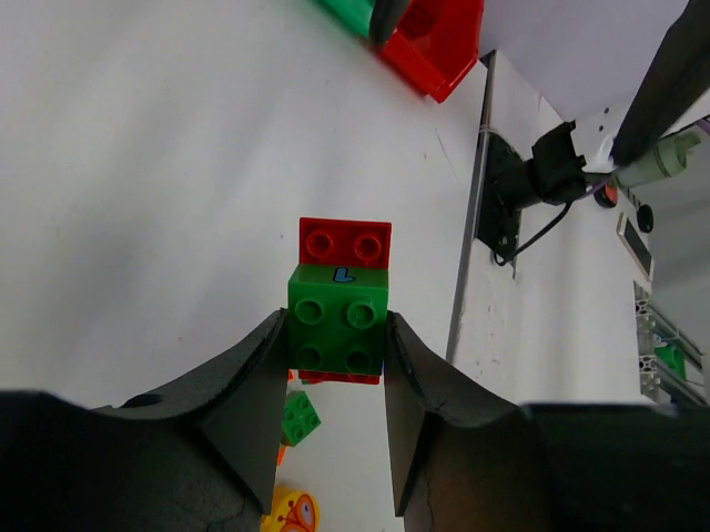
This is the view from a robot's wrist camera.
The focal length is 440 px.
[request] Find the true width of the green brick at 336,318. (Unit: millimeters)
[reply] 30 millimeters
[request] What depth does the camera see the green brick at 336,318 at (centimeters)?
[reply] 13.5 centimeters
